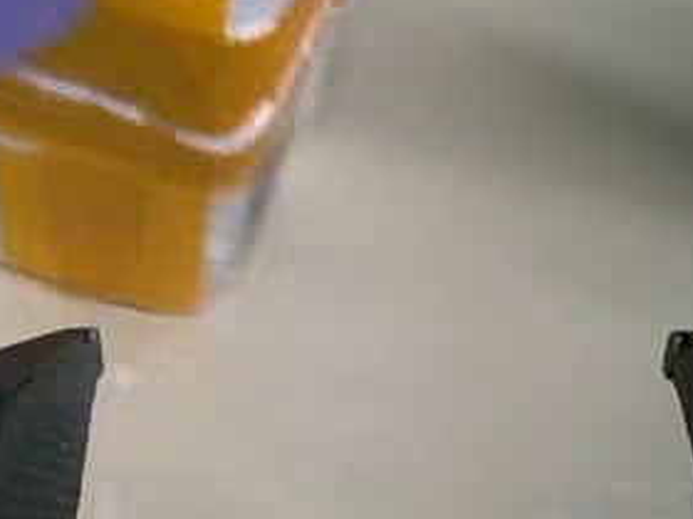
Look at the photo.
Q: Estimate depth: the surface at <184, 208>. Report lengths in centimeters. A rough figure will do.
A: 25
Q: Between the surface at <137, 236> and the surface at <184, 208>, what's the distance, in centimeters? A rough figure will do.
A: 2
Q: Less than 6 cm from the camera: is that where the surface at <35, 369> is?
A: no
